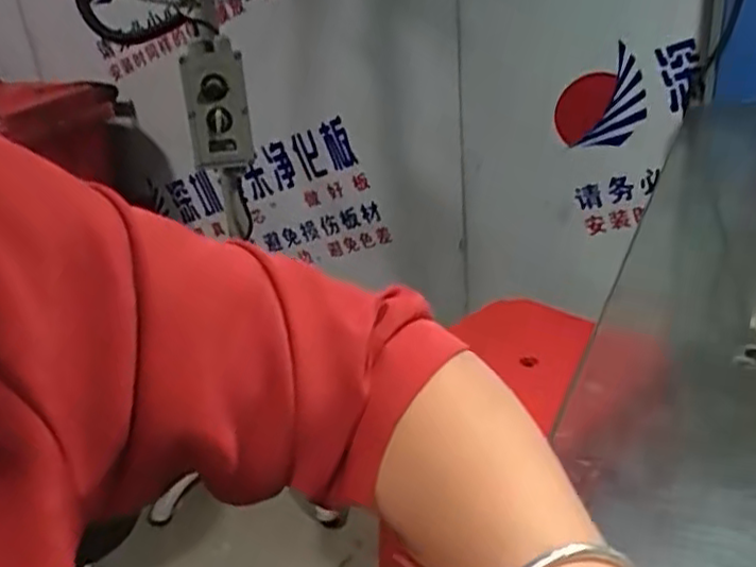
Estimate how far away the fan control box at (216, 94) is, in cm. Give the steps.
Endpoints: (218, 35), (239, 168)
Actual span ≈ 23.7 cm
Span in pixels = √((239 - 218)² + (168 - 35)²) = 135 px
Focal length ≈ 720 px
Depth = focal length × actual span / span in pixels = 720 × 23.7 / 135 = 126.4 cm
